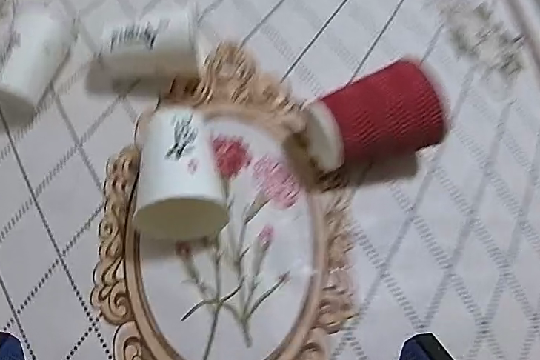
If the image is read out row by row starting from the top, is the red paper cup located at (389, 112) reached before the white paper cup located at (178, 190)? -> yes
In pixel coordinates with the origin at the top-left and y increasing downward, which has the larger y value: the white paper cup located at (178, 190) or the red paper cup located at (389, 112)? -> the white paper cup
To wedge a folded napkin into the gap between the red paper cup located at (389, 112) and the white paper cup located at (178, 190), which side of the white paper cup located at (178, 190) should it go against, from the camera's view: right or left? -> right
Which edge should a side-to-side scan start from, right or left, if the white paper cup located at (178, 190) is meant to come ahead of the red paper cup located at (389, 112)? -> left
